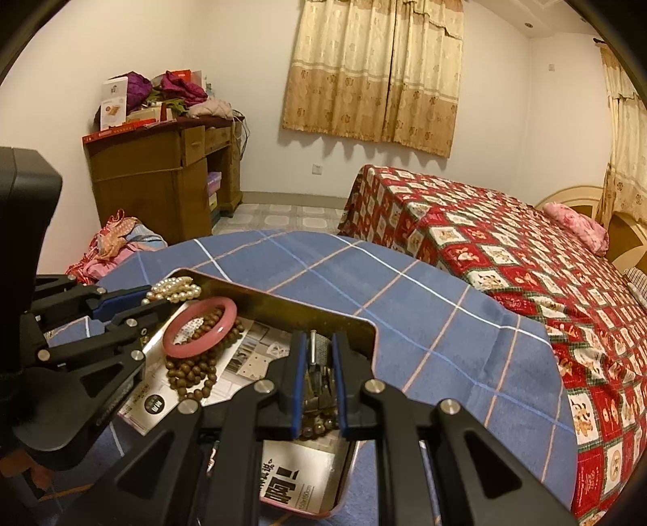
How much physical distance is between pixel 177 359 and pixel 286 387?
0.489ft

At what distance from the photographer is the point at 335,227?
190.4 centimetres

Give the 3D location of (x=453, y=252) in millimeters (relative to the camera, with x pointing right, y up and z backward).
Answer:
(286, 49, -456)

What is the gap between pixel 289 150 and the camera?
6.319ft

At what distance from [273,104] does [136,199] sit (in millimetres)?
1377

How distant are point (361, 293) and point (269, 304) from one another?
12.2 cm

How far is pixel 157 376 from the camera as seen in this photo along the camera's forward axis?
0.168 m

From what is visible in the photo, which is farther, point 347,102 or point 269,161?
point 269,161

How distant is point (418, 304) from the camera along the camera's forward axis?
283 millimetres

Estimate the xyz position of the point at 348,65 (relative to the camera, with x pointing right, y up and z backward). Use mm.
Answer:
(260, 1671, -1426)

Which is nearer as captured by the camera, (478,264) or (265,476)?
(265,476)

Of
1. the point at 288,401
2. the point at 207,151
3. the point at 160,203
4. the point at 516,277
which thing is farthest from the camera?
the point at 207,151

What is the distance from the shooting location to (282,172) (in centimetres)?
204.5

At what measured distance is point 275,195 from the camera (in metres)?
2.140

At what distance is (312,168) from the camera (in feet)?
6.678

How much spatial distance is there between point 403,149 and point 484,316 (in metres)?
2.122

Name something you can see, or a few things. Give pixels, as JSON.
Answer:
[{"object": "flat metal-mesh watch band", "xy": [320, 352]}]

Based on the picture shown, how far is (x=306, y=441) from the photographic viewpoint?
14.8 centimetres
